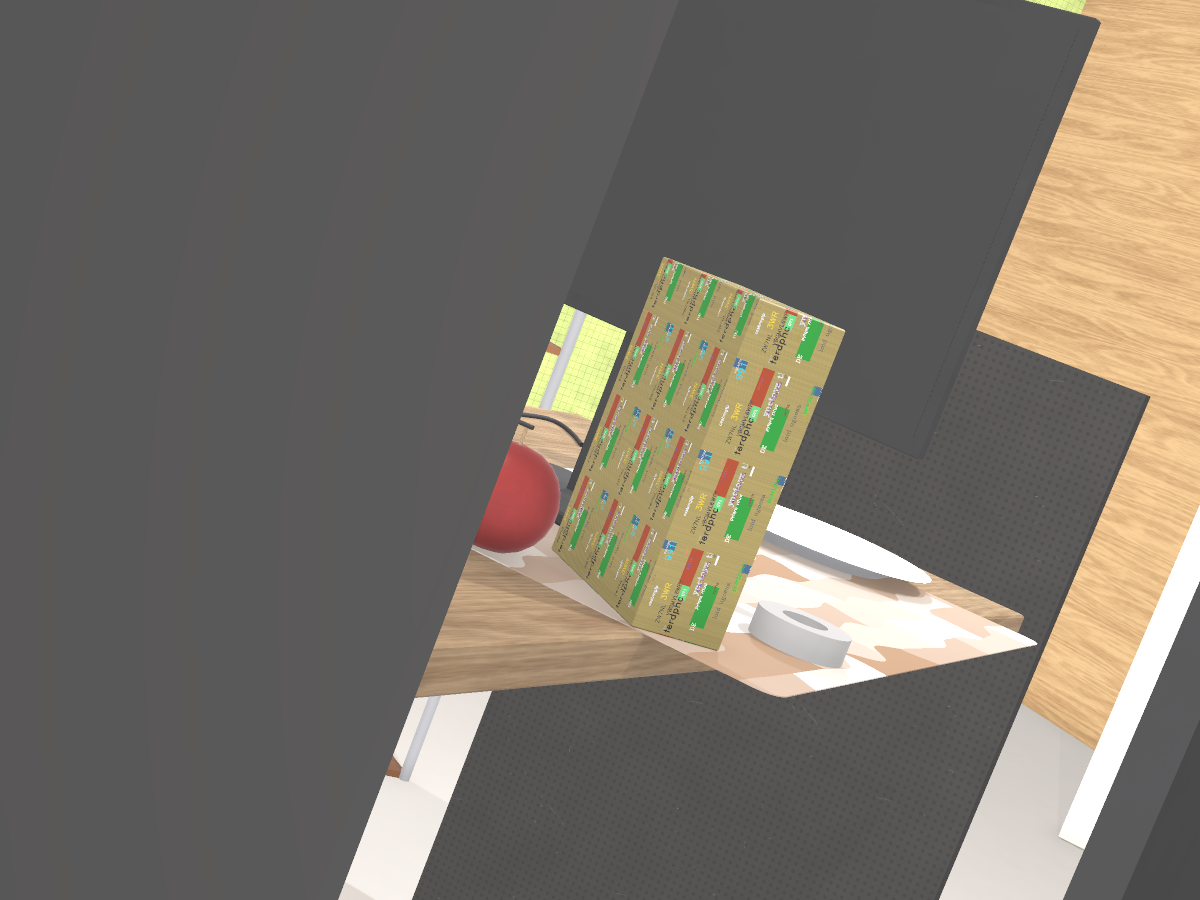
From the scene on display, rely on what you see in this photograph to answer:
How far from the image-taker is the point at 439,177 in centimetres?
90.7

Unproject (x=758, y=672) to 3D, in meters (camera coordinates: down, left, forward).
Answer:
(0.132, -0.094, 1.152)

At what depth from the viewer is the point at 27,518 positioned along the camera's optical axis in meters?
1.013

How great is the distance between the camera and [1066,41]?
1278mm

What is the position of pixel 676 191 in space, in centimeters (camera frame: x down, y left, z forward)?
(-19.4, -5.7, 145.7)

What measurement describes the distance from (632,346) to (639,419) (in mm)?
65

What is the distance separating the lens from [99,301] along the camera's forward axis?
3.280ft

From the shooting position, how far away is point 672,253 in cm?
145.2

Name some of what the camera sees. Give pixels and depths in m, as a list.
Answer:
- box [694,452]: 1.134 m
- plate [837,548]: 1.796 m

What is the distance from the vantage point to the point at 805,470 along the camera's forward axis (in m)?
2.055

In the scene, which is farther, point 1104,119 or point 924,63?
point 1104,119

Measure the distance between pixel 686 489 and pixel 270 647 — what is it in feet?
0.971

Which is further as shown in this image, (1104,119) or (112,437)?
(1104,119)

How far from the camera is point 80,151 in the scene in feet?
3.321

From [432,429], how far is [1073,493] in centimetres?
115.9

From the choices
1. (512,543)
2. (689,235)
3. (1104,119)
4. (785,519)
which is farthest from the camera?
(1104,119)

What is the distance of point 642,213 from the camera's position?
4.837 feet

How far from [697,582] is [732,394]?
11.5 cm
